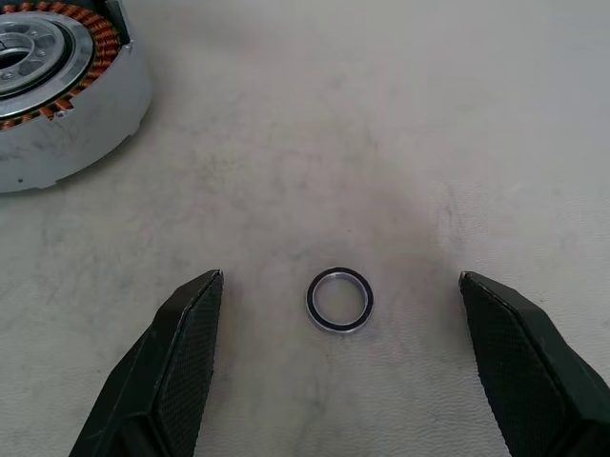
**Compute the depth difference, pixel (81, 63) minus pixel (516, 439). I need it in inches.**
2 inches

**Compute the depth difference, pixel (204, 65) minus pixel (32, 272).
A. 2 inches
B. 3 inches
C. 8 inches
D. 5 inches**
A

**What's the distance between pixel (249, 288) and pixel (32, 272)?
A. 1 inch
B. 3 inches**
B

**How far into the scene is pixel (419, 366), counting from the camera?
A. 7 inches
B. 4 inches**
B

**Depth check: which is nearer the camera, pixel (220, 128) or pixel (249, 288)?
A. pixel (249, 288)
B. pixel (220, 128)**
A

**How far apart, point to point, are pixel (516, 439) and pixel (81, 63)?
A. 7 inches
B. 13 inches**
A

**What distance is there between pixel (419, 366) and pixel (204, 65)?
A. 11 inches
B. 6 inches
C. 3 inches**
B

